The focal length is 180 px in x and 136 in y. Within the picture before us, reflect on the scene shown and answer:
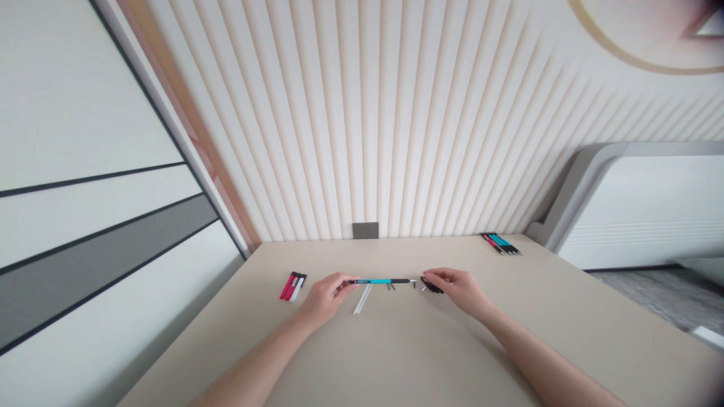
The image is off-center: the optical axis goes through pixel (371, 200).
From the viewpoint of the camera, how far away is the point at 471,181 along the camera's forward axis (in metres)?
0.539

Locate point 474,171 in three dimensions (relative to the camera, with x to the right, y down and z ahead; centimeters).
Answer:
(30.0, -11.0, 52.1)

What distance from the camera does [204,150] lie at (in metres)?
0.424

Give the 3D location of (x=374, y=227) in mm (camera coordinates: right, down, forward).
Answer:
(12, 119, 598)

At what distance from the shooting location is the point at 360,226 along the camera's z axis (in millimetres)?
596

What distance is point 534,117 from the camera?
44.2 centimetres

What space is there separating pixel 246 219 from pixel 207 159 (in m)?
0.241

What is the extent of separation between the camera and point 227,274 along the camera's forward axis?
485mm

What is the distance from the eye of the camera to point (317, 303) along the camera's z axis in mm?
312

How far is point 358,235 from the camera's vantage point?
2.021 feet

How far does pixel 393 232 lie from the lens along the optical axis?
637 millimetres

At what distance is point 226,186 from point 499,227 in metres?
0.904

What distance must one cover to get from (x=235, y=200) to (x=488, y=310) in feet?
2.205

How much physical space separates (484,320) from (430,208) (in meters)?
0.372

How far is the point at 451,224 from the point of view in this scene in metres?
0.626

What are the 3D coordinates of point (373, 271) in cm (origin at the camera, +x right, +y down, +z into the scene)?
(0.7, 24.8, 46.8)

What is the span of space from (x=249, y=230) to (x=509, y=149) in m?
0.842

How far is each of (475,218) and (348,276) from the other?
0.508 meters
